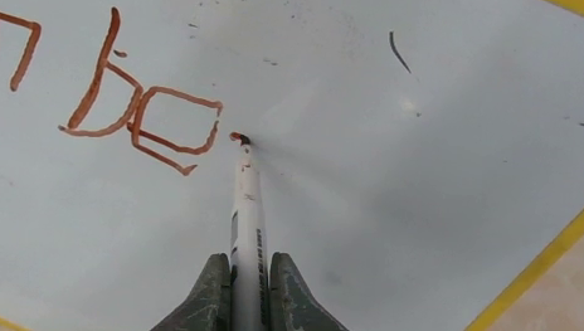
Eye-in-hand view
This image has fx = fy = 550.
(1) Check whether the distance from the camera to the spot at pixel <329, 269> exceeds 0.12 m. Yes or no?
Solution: Yes
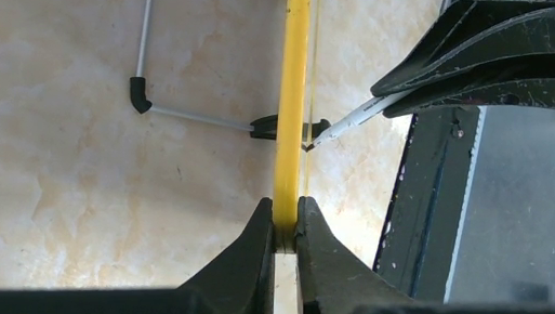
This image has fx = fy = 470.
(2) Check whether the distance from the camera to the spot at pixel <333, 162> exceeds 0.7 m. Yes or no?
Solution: No
